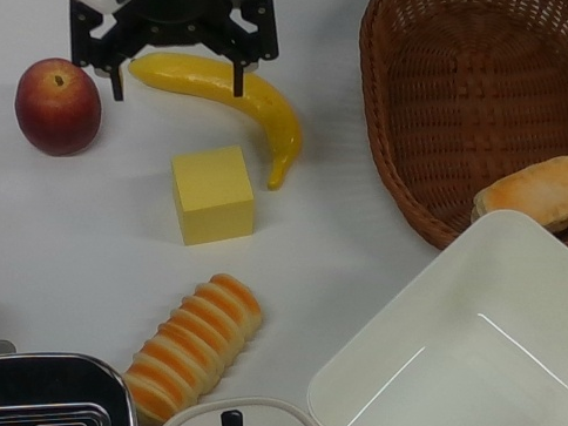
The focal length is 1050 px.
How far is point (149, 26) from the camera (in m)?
0.722
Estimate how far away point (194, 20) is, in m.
0.724
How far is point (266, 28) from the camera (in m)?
0.742
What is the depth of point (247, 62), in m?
0.773
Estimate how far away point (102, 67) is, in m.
0.770
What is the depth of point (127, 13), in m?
0.722
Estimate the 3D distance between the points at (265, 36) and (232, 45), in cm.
2.5
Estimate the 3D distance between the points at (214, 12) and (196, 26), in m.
0.016
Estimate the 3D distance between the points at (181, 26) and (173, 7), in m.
0.052
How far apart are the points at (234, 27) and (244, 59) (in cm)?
2.4
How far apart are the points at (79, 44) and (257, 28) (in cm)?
12.7
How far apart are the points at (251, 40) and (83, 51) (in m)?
0.123
